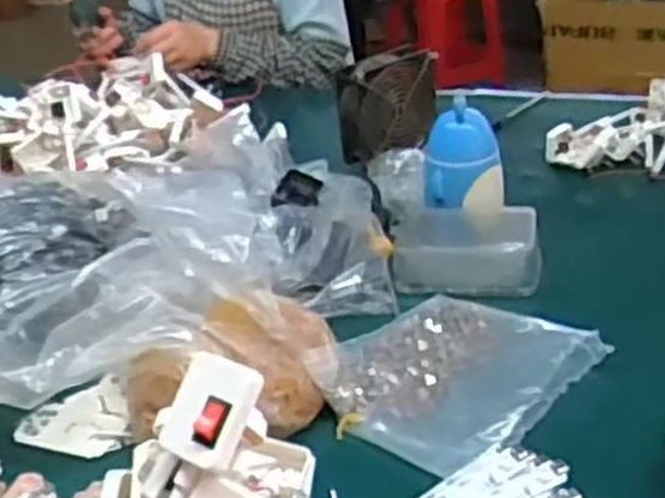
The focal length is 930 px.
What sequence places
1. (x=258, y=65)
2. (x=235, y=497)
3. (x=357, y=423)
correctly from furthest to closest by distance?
(x=258, y=65), (x=357, y=423), (x=235, y=497)

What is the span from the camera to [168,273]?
757mm

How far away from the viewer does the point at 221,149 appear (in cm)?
108.2

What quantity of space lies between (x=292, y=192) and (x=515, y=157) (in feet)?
0.995

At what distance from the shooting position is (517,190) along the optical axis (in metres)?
1.166

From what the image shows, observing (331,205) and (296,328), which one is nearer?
(296,328)

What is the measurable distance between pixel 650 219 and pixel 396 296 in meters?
0.335

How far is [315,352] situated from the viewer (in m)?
0.761

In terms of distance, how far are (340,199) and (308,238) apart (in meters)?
0.111

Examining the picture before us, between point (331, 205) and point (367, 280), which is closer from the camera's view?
point (367, 280)

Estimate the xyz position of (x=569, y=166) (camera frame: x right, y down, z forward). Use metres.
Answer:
(0.275, -0.095, 1.093)

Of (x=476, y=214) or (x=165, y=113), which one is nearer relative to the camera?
(x=476, y=214)

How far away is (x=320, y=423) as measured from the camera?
73.9 centimetres

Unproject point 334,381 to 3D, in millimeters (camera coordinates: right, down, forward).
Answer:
(2, 106, 749)

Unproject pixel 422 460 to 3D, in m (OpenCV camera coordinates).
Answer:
(0.064, 0.152, 0.678)

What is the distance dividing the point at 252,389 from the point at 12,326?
0.361 meters

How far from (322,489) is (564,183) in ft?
1.873

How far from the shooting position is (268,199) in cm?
98.0

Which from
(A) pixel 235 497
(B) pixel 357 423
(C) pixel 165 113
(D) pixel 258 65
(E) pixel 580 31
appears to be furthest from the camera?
(E) pixel 580 31

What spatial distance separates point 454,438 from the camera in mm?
692

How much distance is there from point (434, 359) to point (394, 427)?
0.095 m

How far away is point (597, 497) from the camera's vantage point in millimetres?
656

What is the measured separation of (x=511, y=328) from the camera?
2.683 feet
